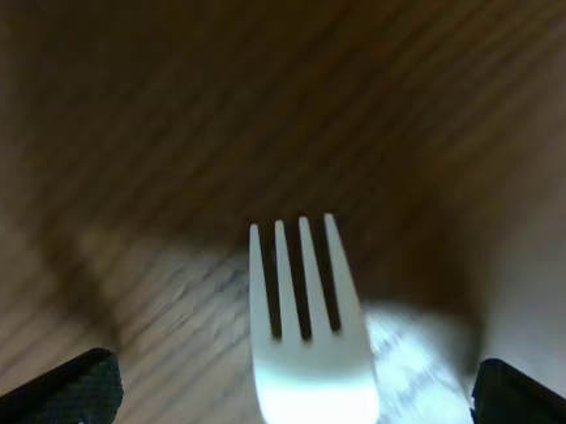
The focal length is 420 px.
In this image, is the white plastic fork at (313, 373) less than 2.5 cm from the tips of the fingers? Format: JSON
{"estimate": true}

